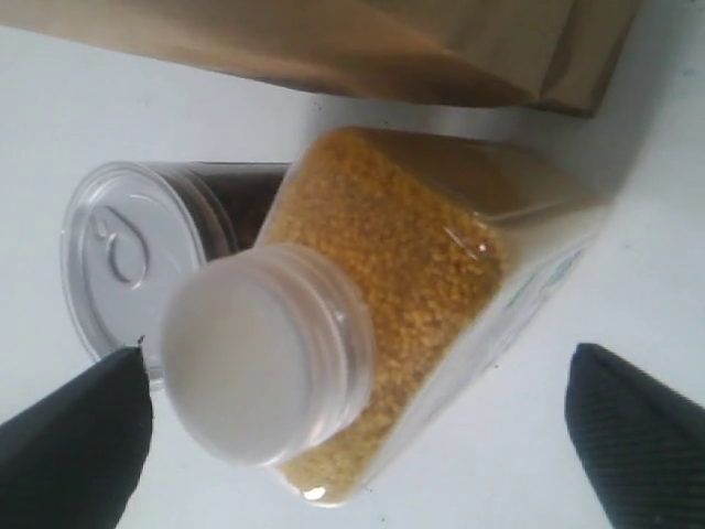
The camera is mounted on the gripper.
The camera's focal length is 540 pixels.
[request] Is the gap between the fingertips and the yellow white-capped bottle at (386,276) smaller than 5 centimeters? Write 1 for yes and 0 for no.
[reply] 1
